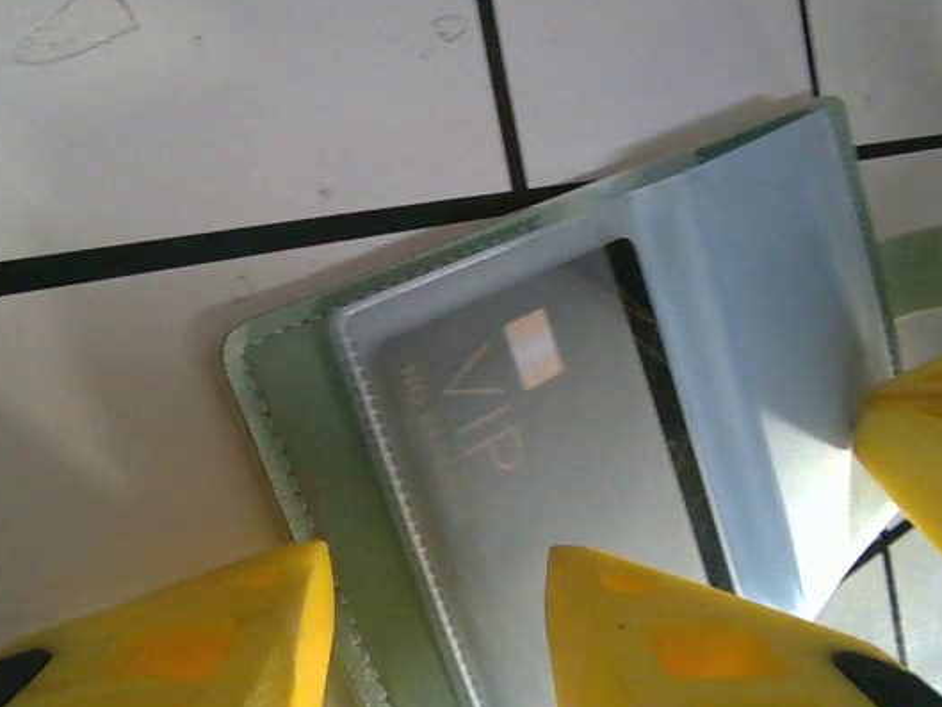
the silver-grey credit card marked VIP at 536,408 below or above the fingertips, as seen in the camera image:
Above.
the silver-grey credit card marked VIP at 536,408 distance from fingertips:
0.030 m.
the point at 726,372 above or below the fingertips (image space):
Above.
